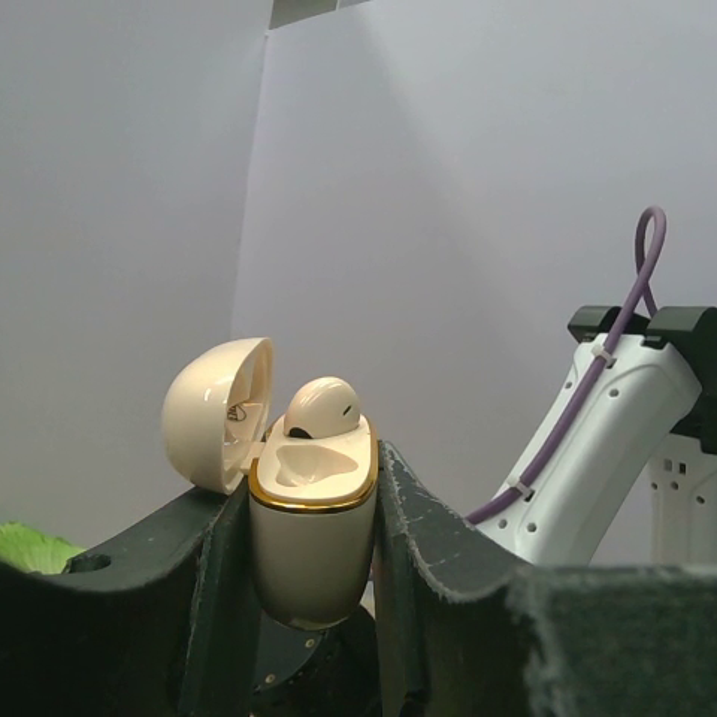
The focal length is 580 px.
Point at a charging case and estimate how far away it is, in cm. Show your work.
Pixel: (311, 486)
Edge pixels: (212, 350), (363, 588)
Span in the image = √((363 - 212)² + (588 - 350)²) = 282 px
Actual span ≈ 5.3 cm
Distance = focal length × actual span / span in the image = 580 × 5.3 / 282 = 10.9 cm
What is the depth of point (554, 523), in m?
0.321
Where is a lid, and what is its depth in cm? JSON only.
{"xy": [215, 411], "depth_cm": 9.8}
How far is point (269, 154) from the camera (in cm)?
104.2
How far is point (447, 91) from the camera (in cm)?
87.6
